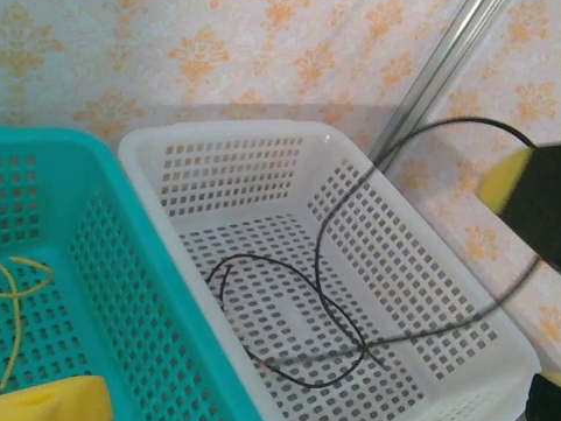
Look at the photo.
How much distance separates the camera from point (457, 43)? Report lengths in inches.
~23.0 in.
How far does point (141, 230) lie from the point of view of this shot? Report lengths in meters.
~0.327 m.
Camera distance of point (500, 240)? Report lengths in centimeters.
~60.0 cm.
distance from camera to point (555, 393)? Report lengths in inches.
~3.1 in.
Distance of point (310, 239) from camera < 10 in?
No.
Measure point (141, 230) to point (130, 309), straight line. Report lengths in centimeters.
~5.9 cm.
